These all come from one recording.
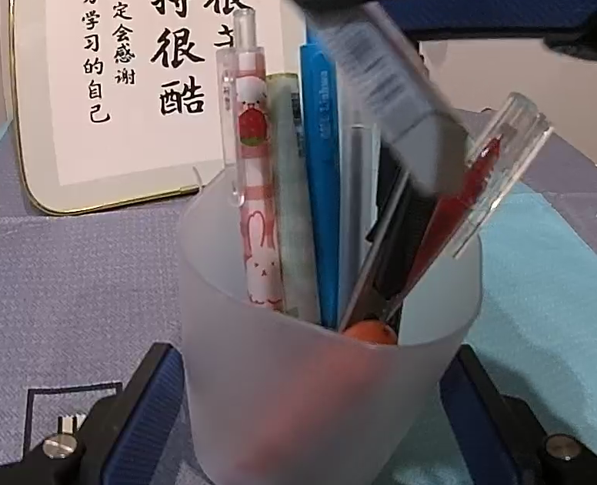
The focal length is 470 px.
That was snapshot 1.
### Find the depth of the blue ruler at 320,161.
12.5 centimetres.

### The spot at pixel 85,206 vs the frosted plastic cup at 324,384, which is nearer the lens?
The frosted plastic cup at 324,384.

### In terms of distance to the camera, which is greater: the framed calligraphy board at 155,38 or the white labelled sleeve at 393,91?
The framed calligraphy board.

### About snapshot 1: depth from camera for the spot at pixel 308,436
10.2 centimetres.

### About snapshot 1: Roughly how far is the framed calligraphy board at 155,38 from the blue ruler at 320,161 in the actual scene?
17.6 centimetres.

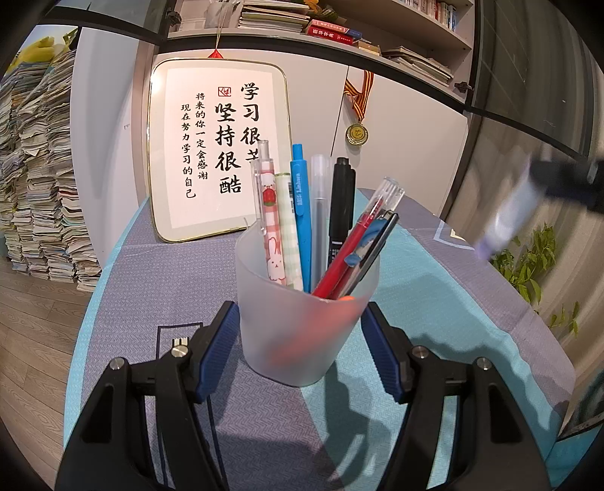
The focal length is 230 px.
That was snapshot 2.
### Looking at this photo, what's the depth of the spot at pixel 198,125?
22.7 centimetres.

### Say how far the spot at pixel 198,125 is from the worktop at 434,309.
34.2 centimetres.

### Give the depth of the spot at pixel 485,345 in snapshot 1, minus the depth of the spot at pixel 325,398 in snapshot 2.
8.0 centimetres.

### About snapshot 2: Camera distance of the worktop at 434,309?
21.8 centimetres.

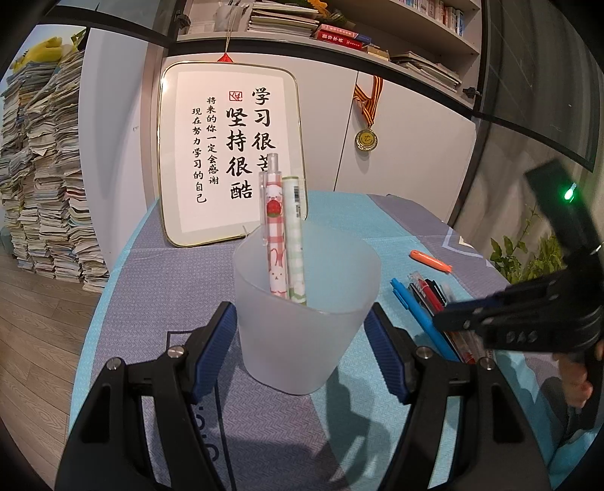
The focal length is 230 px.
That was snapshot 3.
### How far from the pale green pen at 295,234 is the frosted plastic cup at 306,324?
5.3 centimetres.

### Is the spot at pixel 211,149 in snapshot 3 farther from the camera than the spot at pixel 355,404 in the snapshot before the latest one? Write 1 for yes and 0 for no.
1

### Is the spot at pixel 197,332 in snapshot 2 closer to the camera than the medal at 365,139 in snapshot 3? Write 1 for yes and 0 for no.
1

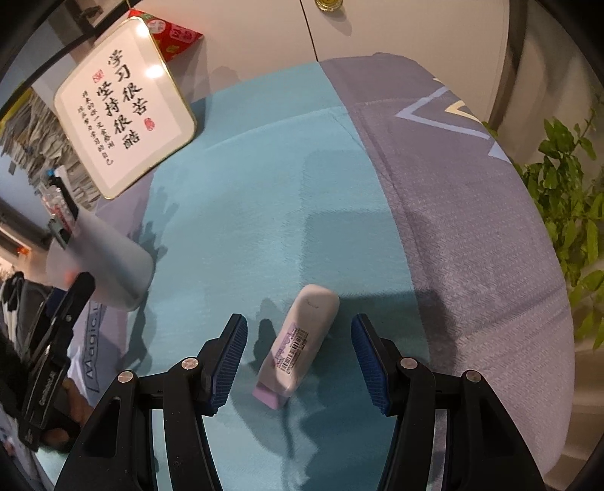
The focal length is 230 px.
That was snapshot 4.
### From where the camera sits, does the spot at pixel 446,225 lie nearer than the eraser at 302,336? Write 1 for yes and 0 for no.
0

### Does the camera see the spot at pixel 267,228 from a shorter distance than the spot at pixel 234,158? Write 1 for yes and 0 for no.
1

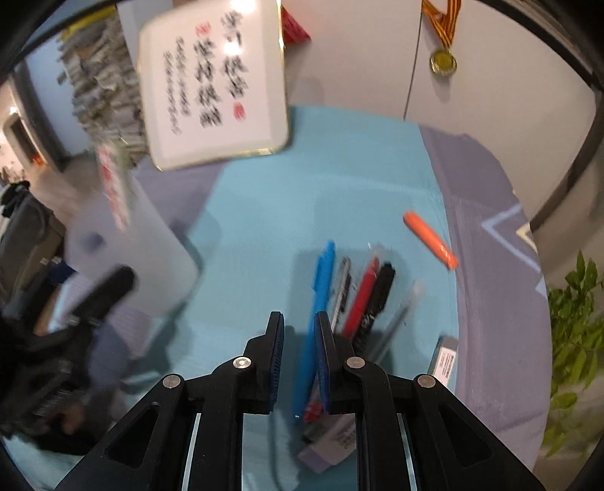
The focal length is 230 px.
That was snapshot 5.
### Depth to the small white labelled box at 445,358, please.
13.2 centimetres.

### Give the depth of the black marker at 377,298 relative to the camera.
15.9 centimetres.

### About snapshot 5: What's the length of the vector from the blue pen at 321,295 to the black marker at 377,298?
4.1 centimetres.

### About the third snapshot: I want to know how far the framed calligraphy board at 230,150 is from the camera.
25.1 centimetres.

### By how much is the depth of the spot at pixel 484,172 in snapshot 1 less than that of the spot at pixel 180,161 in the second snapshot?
12.0 centimetres.

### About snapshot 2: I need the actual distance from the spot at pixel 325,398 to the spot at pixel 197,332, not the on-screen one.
10.1 centimetres.

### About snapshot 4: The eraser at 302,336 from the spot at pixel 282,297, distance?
3.6 centimetres.

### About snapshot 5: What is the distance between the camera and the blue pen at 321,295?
16.6 centimetres.

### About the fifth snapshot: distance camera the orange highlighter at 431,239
18.3 centimetres.

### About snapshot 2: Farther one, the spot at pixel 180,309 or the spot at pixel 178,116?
The spot at pixel 178,116.

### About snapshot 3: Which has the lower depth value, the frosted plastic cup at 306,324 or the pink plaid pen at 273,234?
The frosted plastic cup.

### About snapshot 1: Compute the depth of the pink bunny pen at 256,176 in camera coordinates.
12.0 centimetres.

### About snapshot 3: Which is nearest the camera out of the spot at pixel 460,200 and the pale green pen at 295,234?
The pale green pen at 295,234.

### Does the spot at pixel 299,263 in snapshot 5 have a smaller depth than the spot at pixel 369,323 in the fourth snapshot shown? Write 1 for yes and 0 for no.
0

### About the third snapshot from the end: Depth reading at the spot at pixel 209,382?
7.3 centimetres.

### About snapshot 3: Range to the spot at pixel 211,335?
8.5 centimetres.

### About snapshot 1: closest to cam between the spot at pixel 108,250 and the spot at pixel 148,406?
The spot at pixel 148,406.

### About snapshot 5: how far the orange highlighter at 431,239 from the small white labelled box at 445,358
10.3 centimetres.

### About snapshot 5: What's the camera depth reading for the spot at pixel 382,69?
35.6 centimetres.

